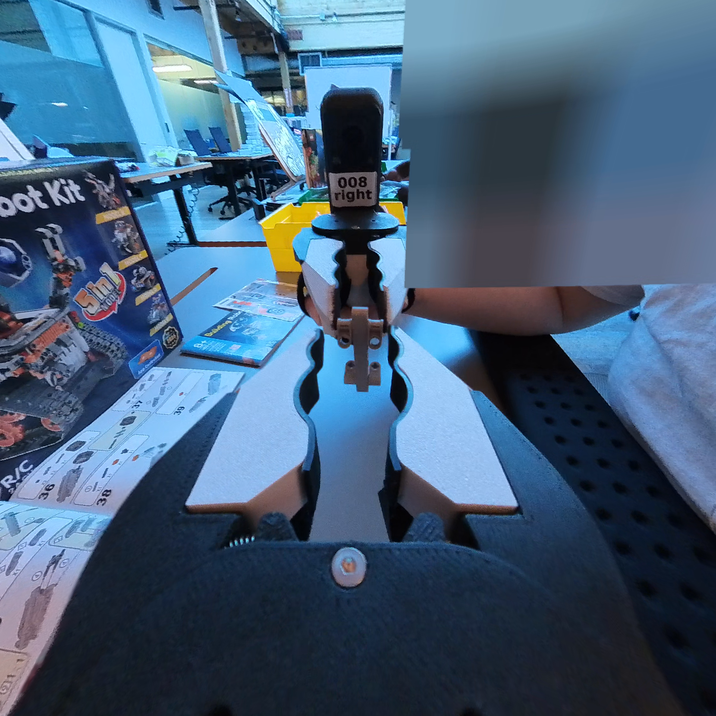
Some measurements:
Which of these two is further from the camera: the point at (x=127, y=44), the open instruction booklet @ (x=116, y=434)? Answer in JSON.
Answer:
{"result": "point at (x=127, y=44)"}
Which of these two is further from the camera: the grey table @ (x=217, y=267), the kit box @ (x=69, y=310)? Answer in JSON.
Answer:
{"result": "grey table"}
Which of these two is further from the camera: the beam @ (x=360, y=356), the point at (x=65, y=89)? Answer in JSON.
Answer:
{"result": "point at (x=65, y=89)"}
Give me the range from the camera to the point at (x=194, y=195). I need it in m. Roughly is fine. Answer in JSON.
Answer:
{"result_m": 4.31}
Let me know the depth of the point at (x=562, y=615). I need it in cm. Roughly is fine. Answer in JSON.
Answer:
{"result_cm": 4}
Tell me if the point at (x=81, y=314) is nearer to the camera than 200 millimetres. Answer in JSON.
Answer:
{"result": false}
